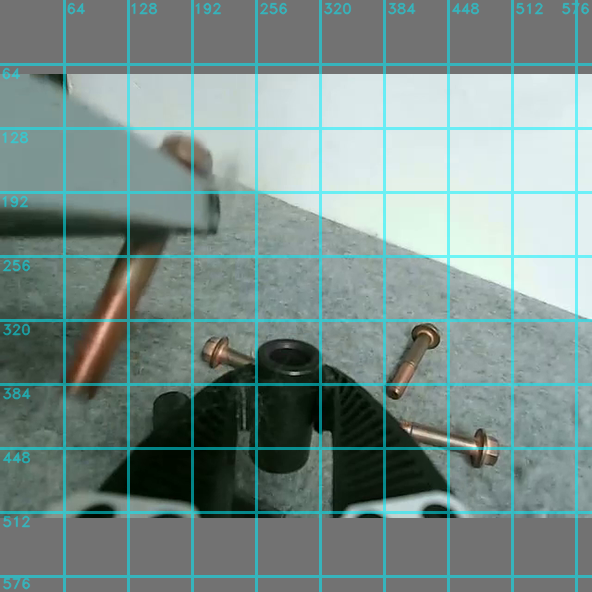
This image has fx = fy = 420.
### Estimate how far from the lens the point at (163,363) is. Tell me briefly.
238 millimetres from the camera.

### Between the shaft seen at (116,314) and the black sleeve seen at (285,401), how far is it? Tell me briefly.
~51 millimetres

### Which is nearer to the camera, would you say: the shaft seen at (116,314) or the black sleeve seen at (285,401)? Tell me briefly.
Looks like the shaft.

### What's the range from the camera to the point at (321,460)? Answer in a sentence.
It's 206 millimetres away.

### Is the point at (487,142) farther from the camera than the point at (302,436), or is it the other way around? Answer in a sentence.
I think the point at (487,142).

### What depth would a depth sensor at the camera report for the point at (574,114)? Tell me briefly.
About 337 millimetres.

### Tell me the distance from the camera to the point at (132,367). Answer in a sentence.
It's 231 millimetres away.

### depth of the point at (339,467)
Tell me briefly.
Roughly 87 millimetres.

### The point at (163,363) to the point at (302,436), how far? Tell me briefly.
Around 137 millimetres.

